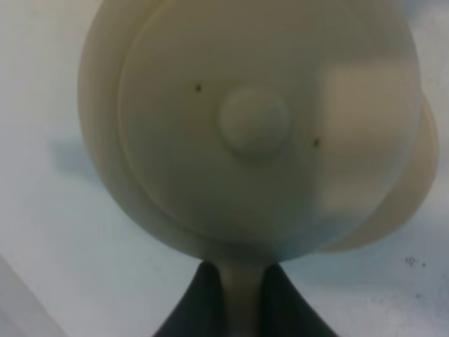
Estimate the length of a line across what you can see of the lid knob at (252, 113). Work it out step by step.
Physical size ≈ 1.5 cm
Endpoints: (251, 154), (254, 85)
Size in the image = √((254 − 251)² + (154 − 85)²) = 69 px
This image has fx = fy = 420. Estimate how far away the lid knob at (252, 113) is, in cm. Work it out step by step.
Distance = focal length × physical size ÷ size in the image = 420 × 1.5 ÷ 69 = 9.1 cm
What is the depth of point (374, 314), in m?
0.236
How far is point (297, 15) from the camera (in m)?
0.090
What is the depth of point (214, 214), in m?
0.099
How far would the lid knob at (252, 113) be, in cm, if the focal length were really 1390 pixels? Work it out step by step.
Distance = focal length × physical size ÷ size in the image = 1390 × 1.5 ÷ 69 = 30.2 cm
